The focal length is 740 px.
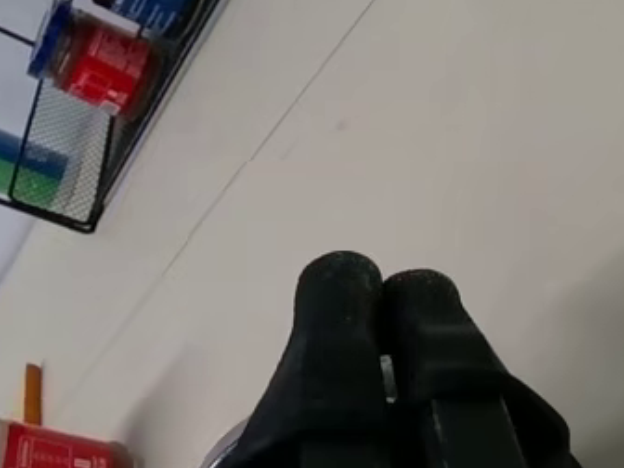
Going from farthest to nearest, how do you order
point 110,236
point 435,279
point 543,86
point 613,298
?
point 110,236 > point 543,86 > point 613,298 > point 435,279

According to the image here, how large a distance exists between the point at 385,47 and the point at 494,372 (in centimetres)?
17.9

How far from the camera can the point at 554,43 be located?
0.162 m

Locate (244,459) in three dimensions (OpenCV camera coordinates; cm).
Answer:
(-0.6, 2.0, 6.3)

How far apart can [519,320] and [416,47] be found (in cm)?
10.3

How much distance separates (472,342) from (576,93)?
94mm

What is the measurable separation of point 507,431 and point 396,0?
0.198 m

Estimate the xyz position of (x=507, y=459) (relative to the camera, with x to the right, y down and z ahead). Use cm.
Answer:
(1.6, 1.9, 6.1)

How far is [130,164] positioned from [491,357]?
1.541 ft

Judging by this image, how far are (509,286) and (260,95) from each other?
0.648 ft

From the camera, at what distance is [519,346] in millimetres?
139

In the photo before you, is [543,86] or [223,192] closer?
[543,86]

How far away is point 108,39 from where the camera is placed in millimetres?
500

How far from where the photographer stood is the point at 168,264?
35.7 centimetres

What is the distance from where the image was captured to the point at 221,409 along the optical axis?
9.70 inches

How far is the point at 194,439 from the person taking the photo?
0.258 m

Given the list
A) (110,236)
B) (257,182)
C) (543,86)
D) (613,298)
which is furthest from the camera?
(110,236)

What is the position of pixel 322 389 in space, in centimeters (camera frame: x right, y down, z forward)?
(0.1, 1.4, 6.7)

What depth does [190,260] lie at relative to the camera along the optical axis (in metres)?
0.327

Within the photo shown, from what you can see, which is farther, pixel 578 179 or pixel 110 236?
pixel 110 236

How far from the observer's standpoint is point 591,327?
12.7 centimetres

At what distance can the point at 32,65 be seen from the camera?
0.494m
